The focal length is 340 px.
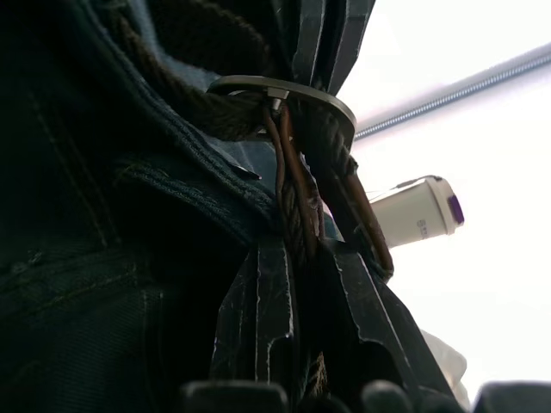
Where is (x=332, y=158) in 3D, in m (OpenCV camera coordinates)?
(0.015, -0.013, 0.092)

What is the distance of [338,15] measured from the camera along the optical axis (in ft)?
0.282

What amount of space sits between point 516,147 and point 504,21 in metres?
0.254

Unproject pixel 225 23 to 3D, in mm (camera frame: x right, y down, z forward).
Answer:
(-14, -52, 95)

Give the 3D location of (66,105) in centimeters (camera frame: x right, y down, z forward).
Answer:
(-5.7, -2.7, 9.0)

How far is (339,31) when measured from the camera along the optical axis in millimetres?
86

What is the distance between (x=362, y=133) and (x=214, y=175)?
717 millimetres

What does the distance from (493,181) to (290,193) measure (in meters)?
0.787

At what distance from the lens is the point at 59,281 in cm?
8.4

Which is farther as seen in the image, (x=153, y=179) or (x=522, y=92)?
(x=522, y=92)

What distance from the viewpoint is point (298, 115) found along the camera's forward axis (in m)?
0.095

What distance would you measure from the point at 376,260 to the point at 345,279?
1.8cm

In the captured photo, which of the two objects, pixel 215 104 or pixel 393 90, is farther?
pixel 393 90

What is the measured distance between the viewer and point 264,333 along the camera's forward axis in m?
0.060

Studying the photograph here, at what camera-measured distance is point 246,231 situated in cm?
9.4

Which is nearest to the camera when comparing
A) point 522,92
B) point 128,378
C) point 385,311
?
point 385,311

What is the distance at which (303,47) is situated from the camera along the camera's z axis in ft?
0.285

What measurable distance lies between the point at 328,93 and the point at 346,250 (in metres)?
0.044

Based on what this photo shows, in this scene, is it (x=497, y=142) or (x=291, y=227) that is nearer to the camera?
(x=291, y=227)

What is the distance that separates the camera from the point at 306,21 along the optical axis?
86 millimetres

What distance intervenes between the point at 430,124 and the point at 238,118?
2.506 ft

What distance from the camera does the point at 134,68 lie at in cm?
8.6

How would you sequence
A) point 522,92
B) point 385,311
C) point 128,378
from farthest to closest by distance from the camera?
1. point 522,92
2. point 128,378
3. point 385,311
